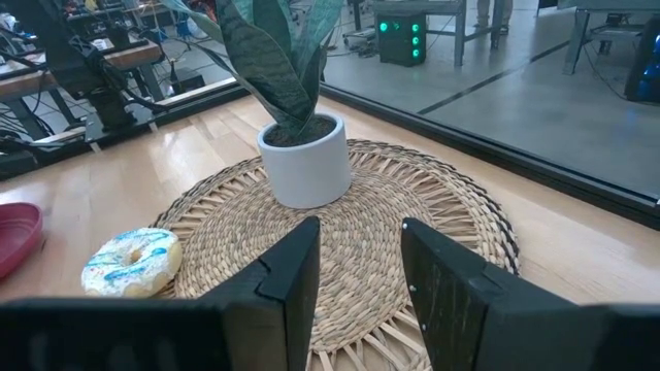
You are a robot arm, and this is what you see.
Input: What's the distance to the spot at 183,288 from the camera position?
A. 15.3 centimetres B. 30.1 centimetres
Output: B
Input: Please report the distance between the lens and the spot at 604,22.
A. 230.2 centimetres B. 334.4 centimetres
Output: A
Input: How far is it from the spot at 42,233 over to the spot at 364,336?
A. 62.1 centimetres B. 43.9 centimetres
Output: B
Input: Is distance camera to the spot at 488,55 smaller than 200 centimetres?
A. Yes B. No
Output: B
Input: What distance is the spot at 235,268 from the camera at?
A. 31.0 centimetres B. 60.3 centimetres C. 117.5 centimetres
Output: A
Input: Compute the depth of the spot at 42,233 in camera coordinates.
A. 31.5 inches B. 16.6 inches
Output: B
